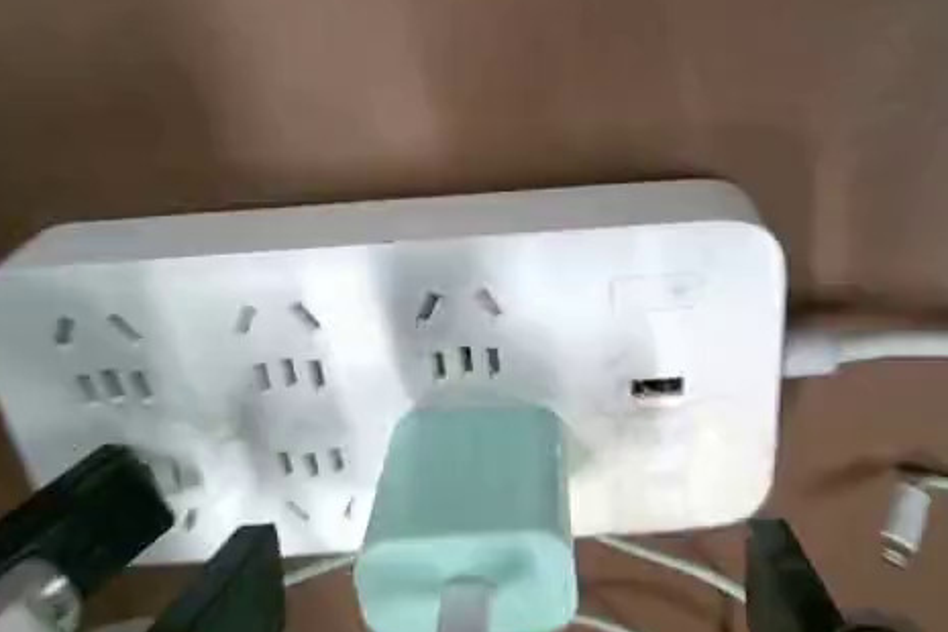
Laterally, the phone charger lies away from the gripper tips by 0.4 in left.
The gripper's vertical error to the phone charger, expressed in its own frame, is 0.1 in up.
